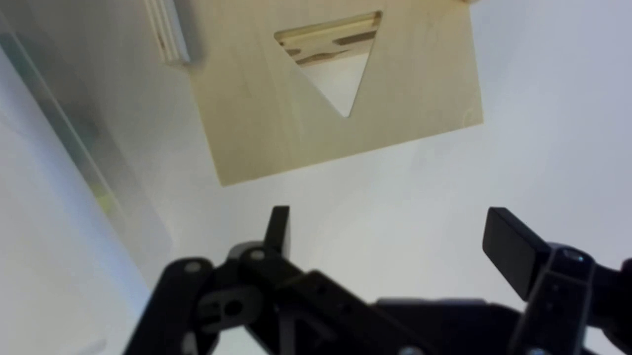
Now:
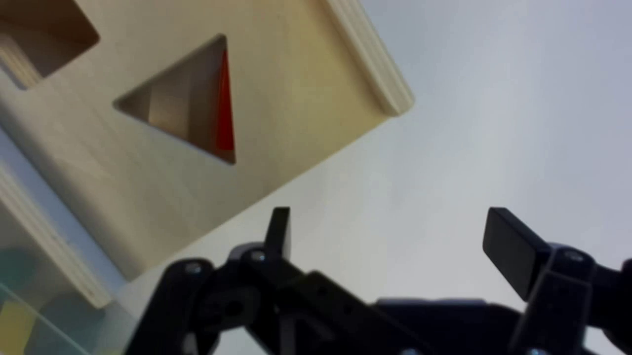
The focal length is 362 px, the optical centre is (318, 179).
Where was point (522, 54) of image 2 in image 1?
[548, 22]
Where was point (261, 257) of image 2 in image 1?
on the gripper
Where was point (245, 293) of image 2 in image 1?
on the gripper
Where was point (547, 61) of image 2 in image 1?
[566, 37]
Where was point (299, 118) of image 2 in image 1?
out of view
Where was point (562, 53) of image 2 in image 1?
[580, 33]
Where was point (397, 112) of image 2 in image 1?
out of view
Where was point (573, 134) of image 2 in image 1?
[568, 110]
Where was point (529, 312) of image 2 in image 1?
on the gripper
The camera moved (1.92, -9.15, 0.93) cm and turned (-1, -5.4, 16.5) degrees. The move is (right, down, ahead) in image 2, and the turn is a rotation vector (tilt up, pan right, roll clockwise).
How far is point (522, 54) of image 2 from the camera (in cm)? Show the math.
In image 1: (548, 22)
Lens distortion: small
Corrected for the turn = (548, 22) rotated by (1, 5.4, -16.5) degrees = (540, -64)
Parallax in y = -64 - 54 = -118 px
Pixels from centre = -64 - 179 = -243 px
Depth = (focal length * move down - pixels from centre * move ahead) / parallax = (362 * (-9.15) - (-243) * 0.93) / (-118) = (-3312.3 - (-225.99)) / (-118) = -3086.31 / (-118) = 26.2 cm
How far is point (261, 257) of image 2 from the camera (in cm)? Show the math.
In image 1: it moves with the camera, so can't triangulate
Depth by eye: about 11.4 cm
